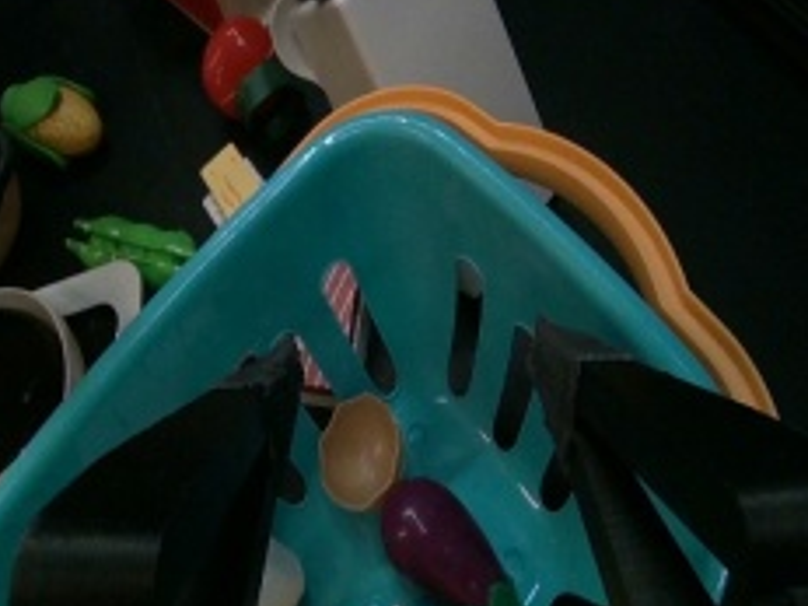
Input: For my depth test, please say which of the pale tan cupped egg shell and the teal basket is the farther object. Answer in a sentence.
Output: Between the teal basket and the pale tan cupped egg shell, the one that lies farther from the camera is the pale tan cupped egg shell.
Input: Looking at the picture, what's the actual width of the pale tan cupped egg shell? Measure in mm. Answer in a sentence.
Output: The true width of the pale tan cupped egg shell is 41 mm.
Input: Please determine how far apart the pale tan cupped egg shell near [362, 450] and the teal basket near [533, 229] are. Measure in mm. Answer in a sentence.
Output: Measured point to point, the pale tan cupped egg shell and the teal basket are 130 mm apart.
